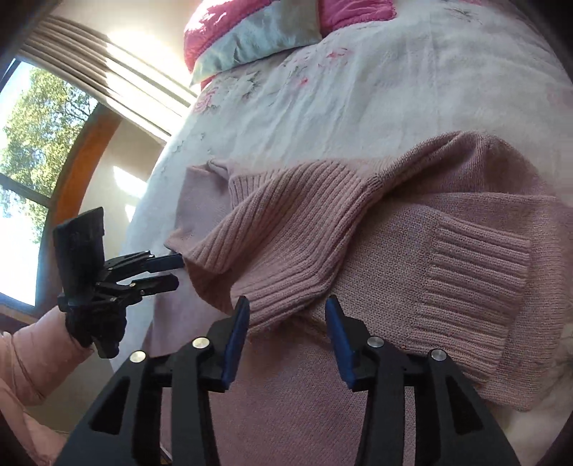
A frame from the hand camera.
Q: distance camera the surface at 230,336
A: 8.4 cm
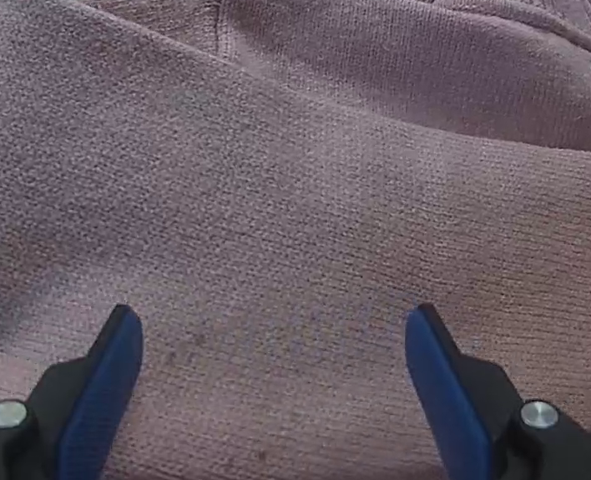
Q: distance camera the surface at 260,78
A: 18.4 cm
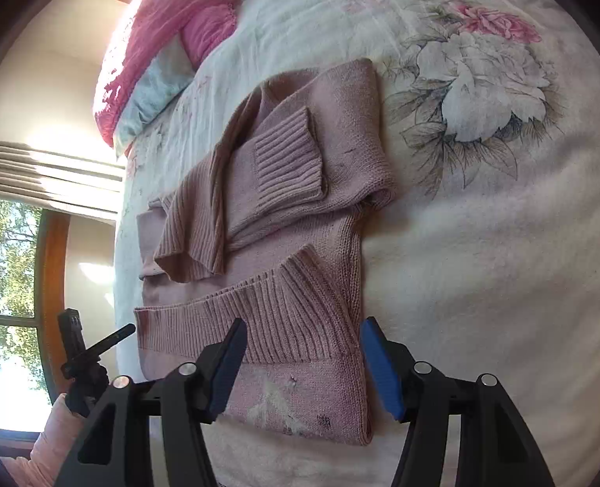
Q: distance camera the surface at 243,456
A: 23.8 cm
